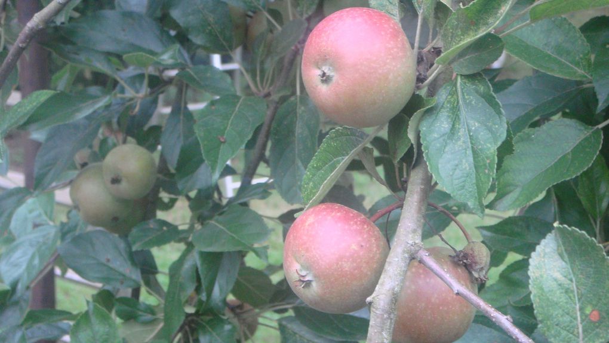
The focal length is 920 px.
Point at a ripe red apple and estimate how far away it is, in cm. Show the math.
Location: (359, 67)
Edges: (342, 9), (375, 124)
Span in pixels = √((375 − 342)² + (124 − 9)²) = 120 px
Actual span ≈ 6.7 cm
Distance = focal length × actual span / span in pixels = 920 × 6.7 / 120 = 51.4 cm
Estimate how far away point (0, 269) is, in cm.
79.2
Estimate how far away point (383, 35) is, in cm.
51.3
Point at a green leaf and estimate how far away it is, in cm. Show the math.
Location: (463, 138)
Edges: (463, 201), (464, 76)
Span in pixels = √((464 − 463)² + (201 − 76)²) = 125 px
Actual span ≈ 6.9 cm
Distance = focal length × actual span / span in pixels = 920 × 6.9 / 125 = 50.8 cm
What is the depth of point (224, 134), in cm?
67.2
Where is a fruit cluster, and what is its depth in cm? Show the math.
Location: (115, 189)
Edges: (87, 221), (147, 151)
Span in pixels = √((147 − 87)² + (221 − 151)²) = 92 px
Actual span ≈ 8.3 cm
Distance = focal length × actual span / span in pixels = 920 × 8.3 / 92 = 83.0 cm
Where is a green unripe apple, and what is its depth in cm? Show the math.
Location: (102, 202)
Edges: (75, 178), (130, 227)
Span in pixels = √((130 − 75)² + (227 − 178)²) = 74 px
Actual span ≈ 6.7 cm
Distance = focal length × actual span / span in pixels = 920 × 6.7 / 74 = 83.3 cm
